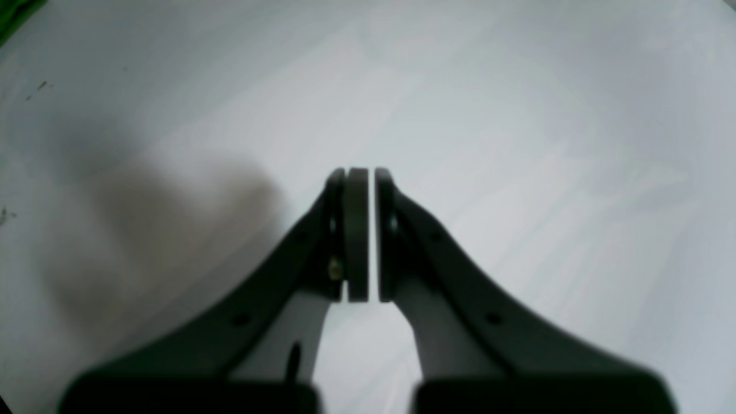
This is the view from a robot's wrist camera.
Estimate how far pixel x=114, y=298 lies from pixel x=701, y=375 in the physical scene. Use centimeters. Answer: About 37.9 centimeters
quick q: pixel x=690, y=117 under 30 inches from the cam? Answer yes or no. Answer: Yes
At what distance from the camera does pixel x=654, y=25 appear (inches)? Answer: About 12.1 inches
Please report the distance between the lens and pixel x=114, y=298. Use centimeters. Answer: About 20.4 centimeters
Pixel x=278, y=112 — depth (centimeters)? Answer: About 25.9 centimeters
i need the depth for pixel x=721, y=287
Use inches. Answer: About 8.4 inches
